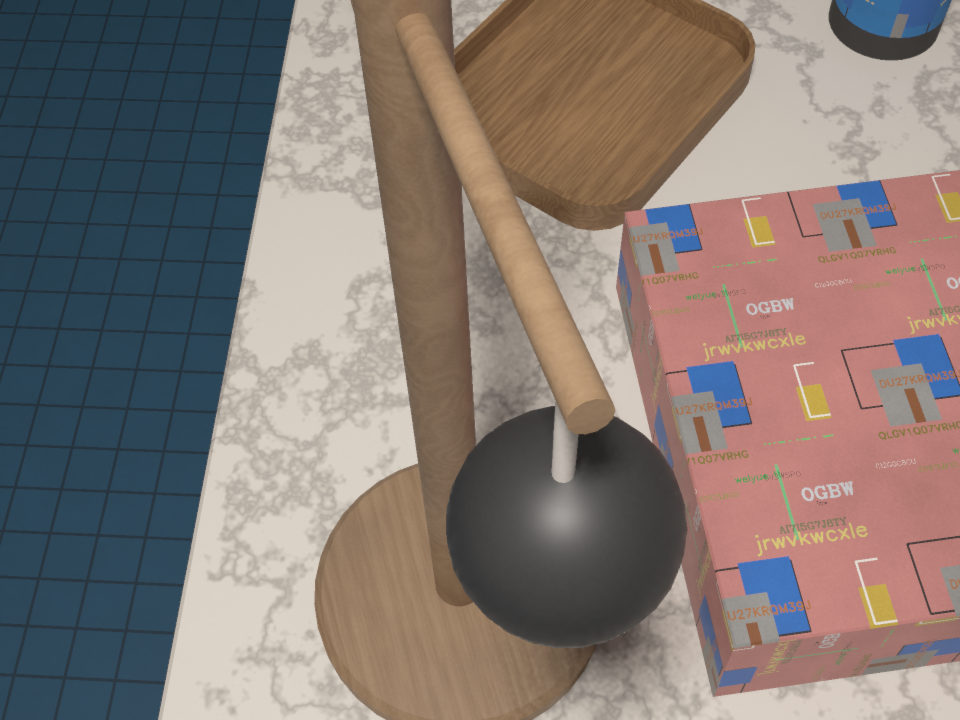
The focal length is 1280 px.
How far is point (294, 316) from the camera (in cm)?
55.1
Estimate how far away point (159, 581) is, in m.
1.17
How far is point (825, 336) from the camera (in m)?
0.47
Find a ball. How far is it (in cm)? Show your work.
Pixel: (566, 533)
Edge pixels: (446, 509), (684, 548)
Size in the image = √((684 − 446)² + (548 − 509)²) = 241 px
True size ≈ 3.8 cm
Depth = focal length × true size / size in the image = 1280 × 3.8 / 241 = 20.2 cm
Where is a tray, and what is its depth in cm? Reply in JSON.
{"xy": [600, 96], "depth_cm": 60.9}
